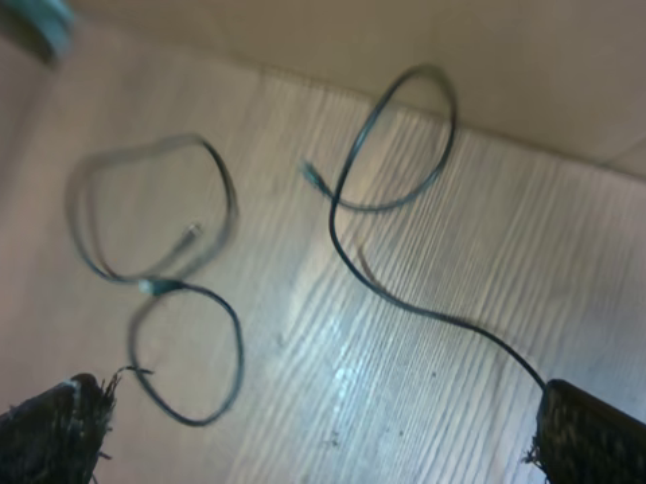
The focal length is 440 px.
> Could you estimate how far point 339,71 is from the camera? Measure in m. Number only.
0.40
> I'd like the distance from the camera to point 193,198. Measure in m. Number only.
0.46
> Along the viewing direction, how far away is point 361,206? Measure in m. Number only.
0.43
> Looking at this photo, is point 106,237 or point 561,98 farther from where the picture was taken?
point 106,237
